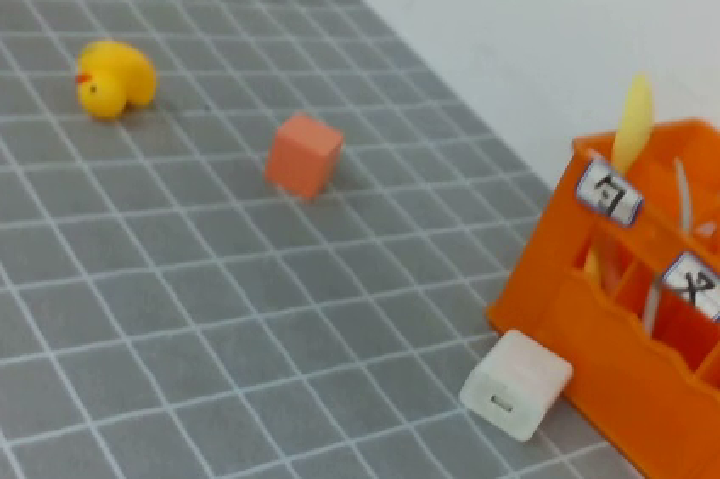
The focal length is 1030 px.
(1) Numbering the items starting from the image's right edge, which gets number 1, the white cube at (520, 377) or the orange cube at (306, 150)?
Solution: the white cube
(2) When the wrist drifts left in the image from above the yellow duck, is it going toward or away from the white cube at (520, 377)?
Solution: away from
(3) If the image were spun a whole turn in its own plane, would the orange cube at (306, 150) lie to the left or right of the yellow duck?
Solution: right
